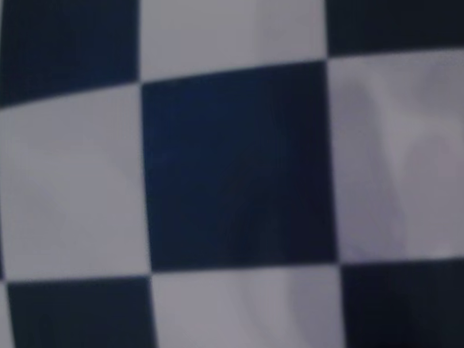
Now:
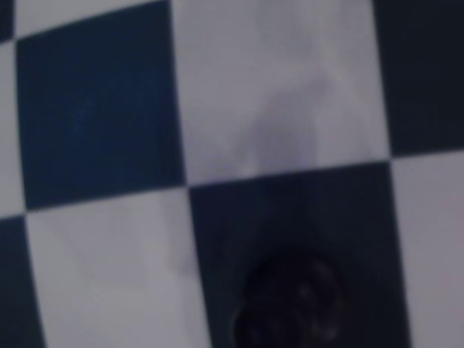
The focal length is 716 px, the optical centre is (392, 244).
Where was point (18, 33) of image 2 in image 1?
[144, 77]
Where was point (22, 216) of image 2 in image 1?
[145, 277]
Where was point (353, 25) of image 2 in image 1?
out of view
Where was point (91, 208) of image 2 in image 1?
[229, 276]
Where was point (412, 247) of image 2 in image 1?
out of view
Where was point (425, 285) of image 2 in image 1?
out of view
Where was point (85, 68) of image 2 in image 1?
[227, 127]
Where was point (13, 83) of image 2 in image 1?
[138, 133]
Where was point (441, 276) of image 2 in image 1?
out of view
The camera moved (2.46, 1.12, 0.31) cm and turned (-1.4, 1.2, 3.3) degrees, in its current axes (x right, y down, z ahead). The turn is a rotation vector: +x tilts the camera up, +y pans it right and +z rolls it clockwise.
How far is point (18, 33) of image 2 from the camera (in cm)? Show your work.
Match in image 1: (144, 77)
Lens distortion: too large to triangulate
Depth by eye ≈ 11.9 cm
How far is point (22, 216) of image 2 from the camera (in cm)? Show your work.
Match in image 1: (145, 277)
Lens distortion: too large to triangulate
Depth by eye ≈ 12.4 cm
